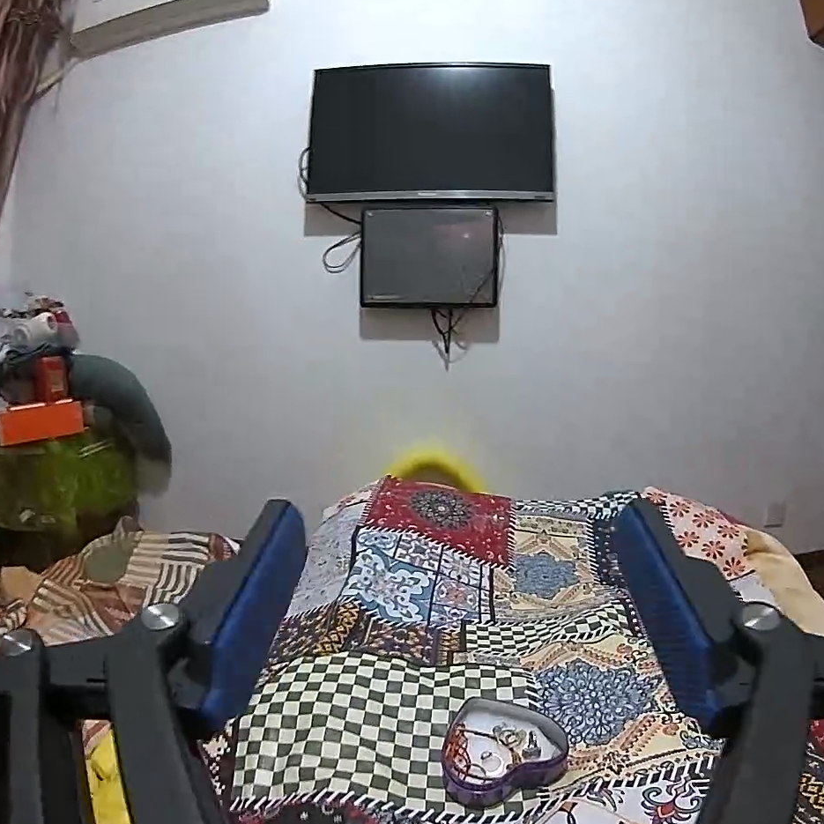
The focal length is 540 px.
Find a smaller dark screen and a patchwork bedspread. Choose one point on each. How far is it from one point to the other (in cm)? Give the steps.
Smaller dark screen: pixel (430, 256), depth: about 149.8 cm
Patchwork bedspread: pixel (452, 595), depth: about 69.9 cm
Offset across the image: about 63.1 cm
Depth offset = 149.8 - 69.9 = 79.9 cm
Distance = sqrt(offset across the image^2 + depth offset^2) = sqrt(63.1^2 + 79.9^2) = 101.8 cm
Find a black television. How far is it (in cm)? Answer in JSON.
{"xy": [432, 132], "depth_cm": 146.3}
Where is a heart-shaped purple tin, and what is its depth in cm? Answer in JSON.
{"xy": [507, 760], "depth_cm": 33.9}
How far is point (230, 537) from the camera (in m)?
1.667
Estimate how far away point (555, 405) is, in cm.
161.5
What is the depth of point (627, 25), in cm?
147.3
